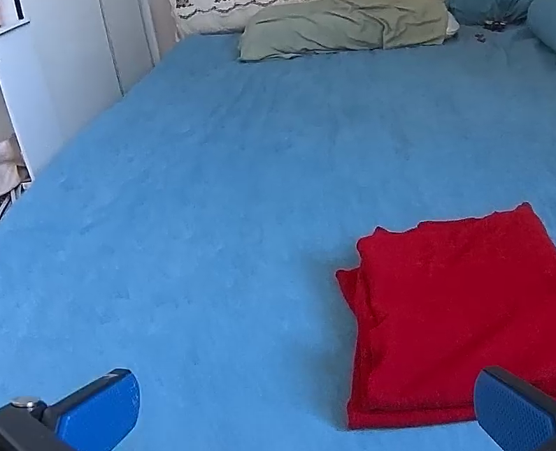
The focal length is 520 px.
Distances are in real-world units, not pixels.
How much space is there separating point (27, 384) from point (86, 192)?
43.7cm

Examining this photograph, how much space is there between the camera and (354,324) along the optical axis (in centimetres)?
48.9

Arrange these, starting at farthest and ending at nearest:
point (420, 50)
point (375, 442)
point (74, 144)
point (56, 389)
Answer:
point (420, 50) → point (74, 144) → point (56, 389) → point (375, 442)

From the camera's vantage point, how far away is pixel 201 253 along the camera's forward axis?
63.8 cm

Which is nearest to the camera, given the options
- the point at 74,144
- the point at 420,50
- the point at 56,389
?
the point at 56,389

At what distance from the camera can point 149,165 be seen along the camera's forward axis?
0.902m

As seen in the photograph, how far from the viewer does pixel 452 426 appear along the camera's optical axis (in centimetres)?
36.8

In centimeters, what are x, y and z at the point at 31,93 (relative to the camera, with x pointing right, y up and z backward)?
(-61.9, 33.7, -118.0)

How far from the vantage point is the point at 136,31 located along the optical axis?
1888 mm

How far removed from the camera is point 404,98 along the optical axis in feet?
3.367

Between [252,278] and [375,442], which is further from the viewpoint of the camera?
[252,278]

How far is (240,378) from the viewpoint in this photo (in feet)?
1.481

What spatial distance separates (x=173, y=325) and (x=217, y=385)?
4.03 inches

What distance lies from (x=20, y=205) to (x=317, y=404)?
0.676 meters

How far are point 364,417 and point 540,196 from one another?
42.0cm

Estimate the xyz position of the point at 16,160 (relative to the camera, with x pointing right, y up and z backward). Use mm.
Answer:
(-650, 167, -1177)

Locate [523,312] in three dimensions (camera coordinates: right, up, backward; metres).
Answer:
(0.227, -0.079, -0.441)

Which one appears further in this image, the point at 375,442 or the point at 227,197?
the point at 227,197

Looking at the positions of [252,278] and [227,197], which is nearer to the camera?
[252,278]

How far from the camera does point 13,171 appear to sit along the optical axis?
1195 millimetres

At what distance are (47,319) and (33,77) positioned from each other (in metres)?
0.869

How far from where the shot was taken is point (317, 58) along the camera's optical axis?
1.399 m

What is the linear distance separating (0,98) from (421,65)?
105.2 centimetres
